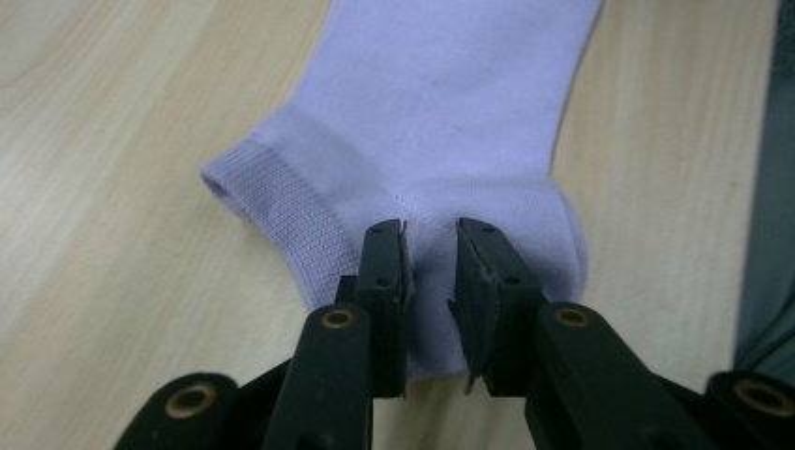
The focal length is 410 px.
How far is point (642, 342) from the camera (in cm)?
10.8
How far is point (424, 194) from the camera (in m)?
0.103
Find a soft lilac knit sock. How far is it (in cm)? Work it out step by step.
Position in the image: (413, 130)
Edges: (210, 188), (555, 188)
Size in pixels = 555 - 210 = 345 px
True size: about 9.2 cm
Distance from the camera = focal length * true size / size in pixels = 410 * 9.2 / 345 = 10.9 cm
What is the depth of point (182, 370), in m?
0.114
